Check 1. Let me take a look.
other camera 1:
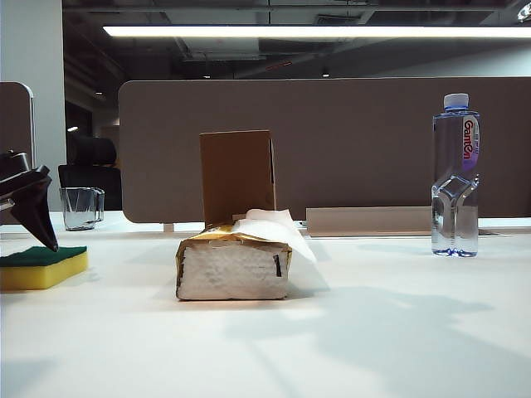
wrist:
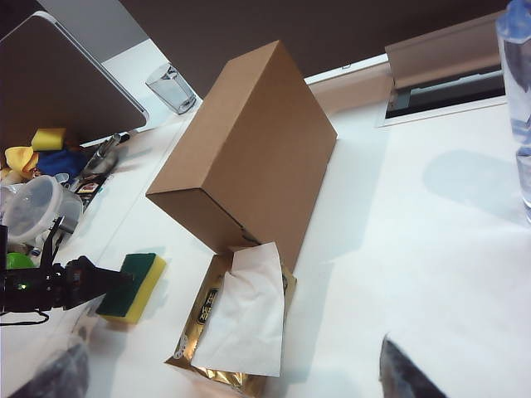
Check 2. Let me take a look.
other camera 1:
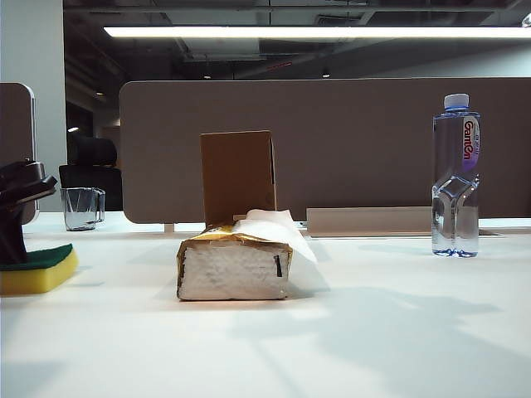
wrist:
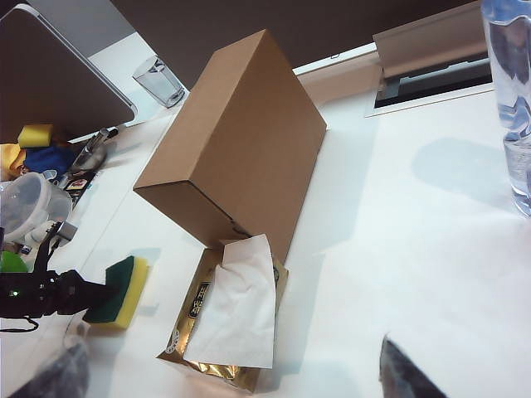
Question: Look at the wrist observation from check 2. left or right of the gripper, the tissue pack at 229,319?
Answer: left

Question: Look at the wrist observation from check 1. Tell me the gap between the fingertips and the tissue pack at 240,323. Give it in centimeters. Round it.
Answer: 30

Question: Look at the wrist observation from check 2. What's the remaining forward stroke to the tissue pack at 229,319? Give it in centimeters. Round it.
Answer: 19

